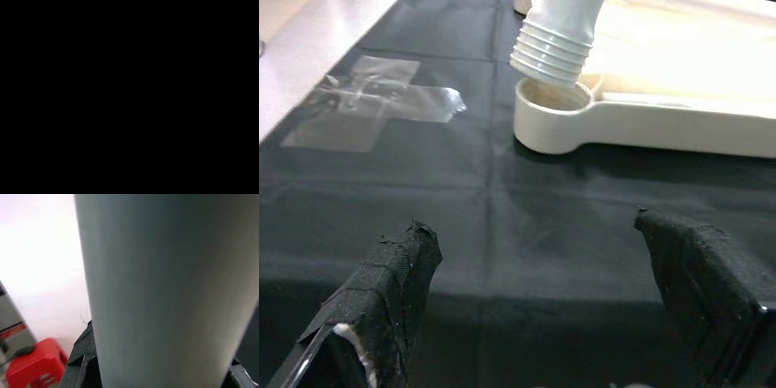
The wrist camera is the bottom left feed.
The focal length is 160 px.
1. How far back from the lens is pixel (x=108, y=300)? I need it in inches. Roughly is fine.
about 2in
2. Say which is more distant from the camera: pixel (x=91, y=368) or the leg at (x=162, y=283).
pixel (x=91, y=368)
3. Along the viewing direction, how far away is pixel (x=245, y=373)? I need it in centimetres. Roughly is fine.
about 6cm
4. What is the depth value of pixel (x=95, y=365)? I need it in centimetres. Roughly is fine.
about 6cm
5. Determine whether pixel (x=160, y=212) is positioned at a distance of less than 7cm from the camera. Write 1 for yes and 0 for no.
1
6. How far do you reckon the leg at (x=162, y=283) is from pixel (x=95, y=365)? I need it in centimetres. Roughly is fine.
about 4cm
